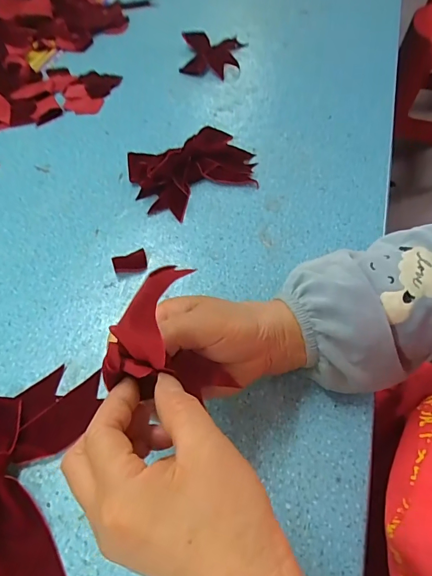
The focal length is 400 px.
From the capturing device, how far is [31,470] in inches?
11.89

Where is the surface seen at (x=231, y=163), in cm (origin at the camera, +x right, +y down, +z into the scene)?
(1.9, -15.0, 48.4)

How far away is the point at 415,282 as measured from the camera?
30.7cm

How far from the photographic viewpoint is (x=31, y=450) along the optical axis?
304 millimetres

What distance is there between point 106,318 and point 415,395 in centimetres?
32.0

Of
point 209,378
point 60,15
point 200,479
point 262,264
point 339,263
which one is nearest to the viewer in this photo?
point 200,479

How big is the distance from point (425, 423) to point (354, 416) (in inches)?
2.43

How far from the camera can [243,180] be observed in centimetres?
48.3

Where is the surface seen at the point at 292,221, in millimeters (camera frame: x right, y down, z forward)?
(83, -73, 442)

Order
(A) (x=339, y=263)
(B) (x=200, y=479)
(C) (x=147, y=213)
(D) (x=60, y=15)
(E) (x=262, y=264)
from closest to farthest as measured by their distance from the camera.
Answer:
(B) (x=200, y=479) < (A) (x=339, y=263) < (E) (x=262, y=264) < (C) (x=147, y=213) < (D) (x=60, y=15)

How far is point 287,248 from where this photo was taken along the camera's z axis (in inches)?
16.61

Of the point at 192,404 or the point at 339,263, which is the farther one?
the point at 339,263

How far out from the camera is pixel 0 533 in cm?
26.9

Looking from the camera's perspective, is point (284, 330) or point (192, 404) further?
point (284, 330)

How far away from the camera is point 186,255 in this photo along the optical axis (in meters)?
0.418

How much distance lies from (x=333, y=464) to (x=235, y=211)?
27.3cm

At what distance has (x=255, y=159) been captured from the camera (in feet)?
1.649

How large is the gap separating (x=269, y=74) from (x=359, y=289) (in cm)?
48.6

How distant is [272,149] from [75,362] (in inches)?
13.97

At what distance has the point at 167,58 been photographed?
0.641 m

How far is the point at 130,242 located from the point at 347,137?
31.3cm

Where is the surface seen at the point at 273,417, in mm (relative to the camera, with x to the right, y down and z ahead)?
(46, 104, 322)
